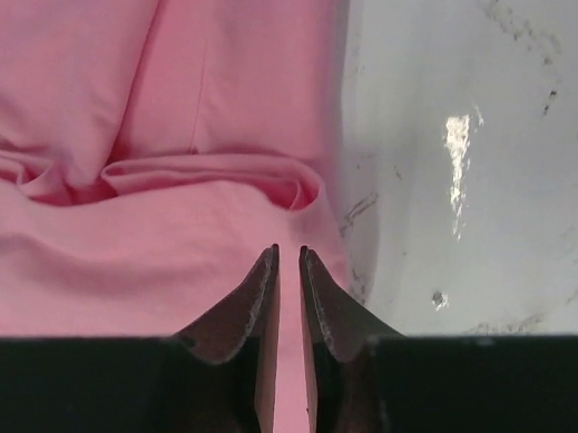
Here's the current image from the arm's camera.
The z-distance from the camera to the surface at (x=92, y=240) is 21.2 centimeters.
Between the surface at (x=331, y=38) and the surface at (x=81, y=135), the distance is 11.4 centimeters.
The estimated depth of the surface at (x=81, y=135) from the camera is 18.9 centimeters.
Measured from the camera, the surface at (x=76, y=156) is 19.3 centimeters away.
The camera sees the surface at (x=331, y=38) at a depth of 16.4 centimeters.
